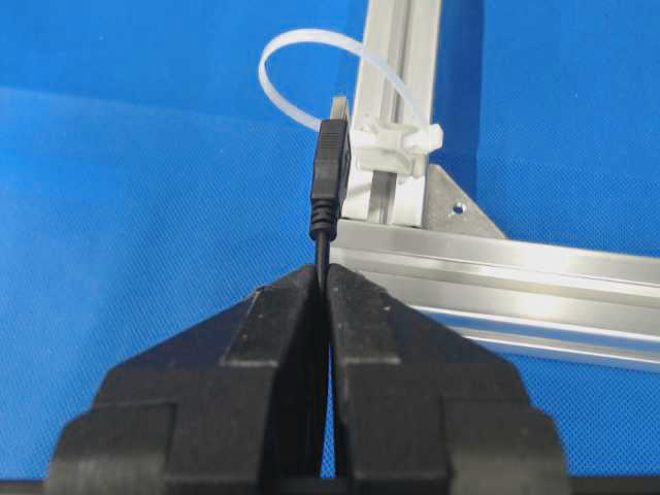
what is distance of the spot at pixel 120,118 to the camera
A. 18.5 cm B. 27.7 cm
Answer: B
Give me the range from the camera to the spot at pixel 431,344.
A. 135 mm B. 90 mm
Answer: B
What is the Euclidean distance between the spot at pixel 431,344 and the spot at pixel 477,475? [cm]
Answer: 2.8 cm
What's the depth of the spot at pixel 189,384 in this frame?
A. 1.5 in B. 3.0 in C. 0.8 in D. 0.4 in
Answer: B
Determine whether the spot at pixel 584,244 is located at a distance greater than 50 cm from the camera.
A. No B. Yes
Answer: A
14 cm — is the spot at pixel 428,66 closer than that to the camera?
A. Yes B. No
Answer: B
